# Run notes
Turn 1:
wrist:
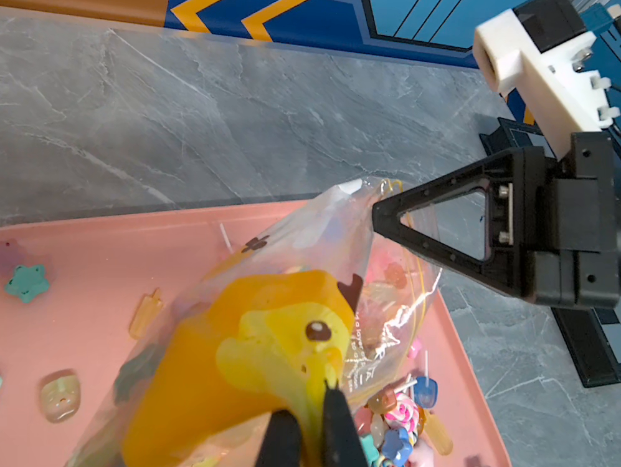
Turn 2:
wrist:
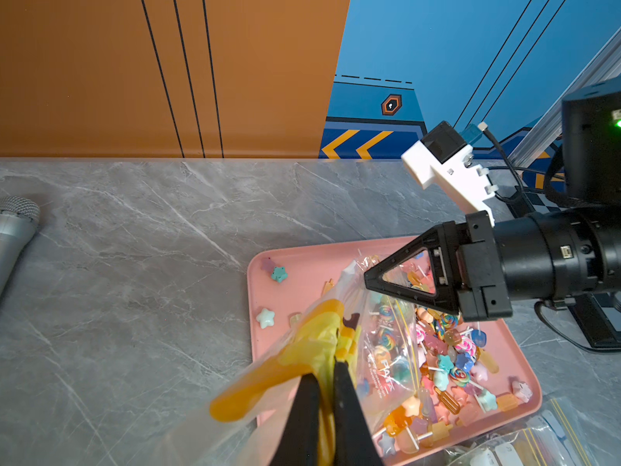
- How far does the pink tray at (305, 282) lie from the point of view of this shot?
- 39.0 cm
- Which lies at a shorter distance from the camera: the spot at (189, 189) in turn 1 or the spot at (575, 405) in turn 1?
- The spot at (189, 189) in turn 1
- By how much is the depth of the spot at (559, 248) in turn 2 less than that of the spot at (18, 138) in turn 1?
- 16.1 cm
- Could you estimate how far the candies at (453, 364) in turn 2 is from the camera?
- 35.5 cm
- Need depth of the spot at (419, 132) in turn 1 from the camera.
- 53.7 cm
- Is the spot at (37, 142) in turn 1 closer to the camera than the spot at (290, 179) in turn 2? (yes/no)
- Yes
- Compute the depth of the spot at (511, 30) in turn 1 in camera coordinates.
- 20.5 cm
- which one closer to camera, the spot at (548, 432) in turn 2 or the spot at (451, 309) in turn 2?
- The spot at (451, 309) in turn 2
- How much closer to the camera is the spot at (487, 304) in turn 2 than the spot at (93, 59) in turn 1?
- 21.9 cm
